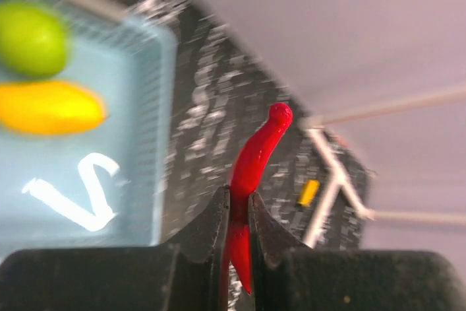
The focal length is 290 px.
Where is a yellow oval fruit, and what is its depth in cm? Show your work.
Pixel: (43, 108)
Edge pixels: (41, 81), (43, 134)
Apparent span = sqrt((43 - 41)^2 + (134 - 81)^2) = 53 px
True span ≈ 5.7 cm
Distance from the camera = focal length * true span / apparent span = 290 * 5.7 / 53 = 31.2 cm
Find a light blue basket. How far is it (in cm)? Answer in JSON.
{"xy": [24, 168], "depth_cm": 32.7}
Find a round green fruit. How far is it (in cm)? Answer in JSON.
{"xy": [28, 33], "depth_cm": 27.9}
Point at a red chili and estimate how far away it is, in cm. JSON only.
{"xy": [253, 158], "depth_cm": 13.2}
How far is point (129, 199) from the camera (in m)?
0.408
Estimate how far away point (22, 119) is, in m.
0.296
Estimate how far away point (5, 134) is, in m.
0.317
